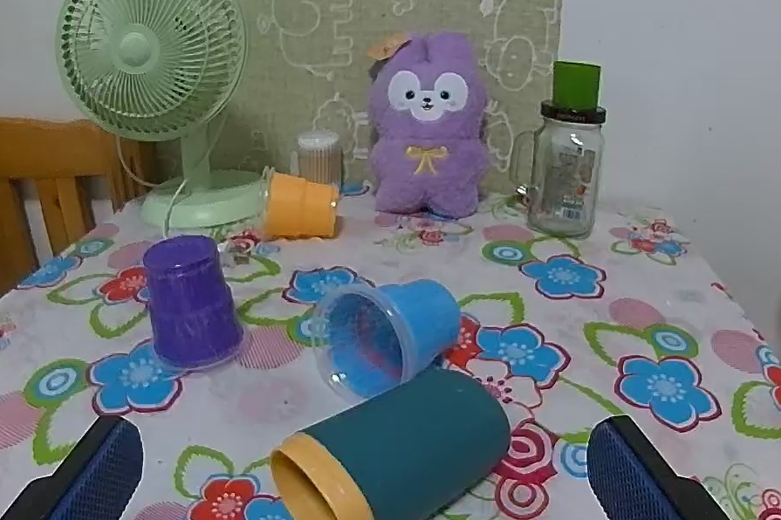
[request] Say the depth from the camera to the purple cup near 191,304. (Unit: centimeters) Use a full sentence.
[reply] The depth of the purple cup near 191,304 is 33.9 cm.
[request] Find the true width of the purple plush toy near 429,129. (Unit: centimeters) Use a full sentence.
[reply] The span of the purple plush toy near 429,129 from edge to edge is 12.8 cm.
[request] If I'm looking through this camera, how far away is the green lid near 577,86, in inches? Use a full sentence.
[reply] The distance between the lens and the green lid near 577,86 is 19.5 in.
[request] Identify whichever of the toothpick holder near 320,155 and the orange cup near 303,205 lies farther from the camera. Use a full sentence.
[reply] Measured from the camera, the farther of the toothpick holder near 320,155 and the orange cup near 303,205 is the toothpick holder.
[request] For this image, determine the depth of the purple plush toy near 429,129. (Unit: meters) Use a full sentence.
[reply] Measured from the camera, the purple plush toy near 429,129 is 0.576 m away.
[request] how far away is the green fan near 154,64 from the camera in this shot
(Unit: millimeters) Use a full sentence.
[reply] In camera coordinates, the green fan near 154,64 has a depth of 477 mm.
